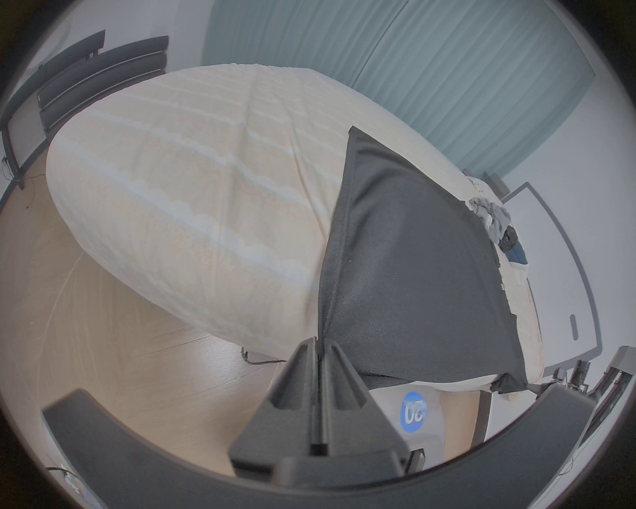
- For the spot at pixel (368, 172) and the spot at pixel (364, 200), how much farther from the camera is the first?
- 3.1 cm
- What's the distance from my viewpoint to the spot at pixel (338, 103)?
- 42.8 cm
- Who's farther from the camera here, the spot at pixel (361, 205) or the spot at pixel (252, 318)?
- the spot at pixel (361, 205)
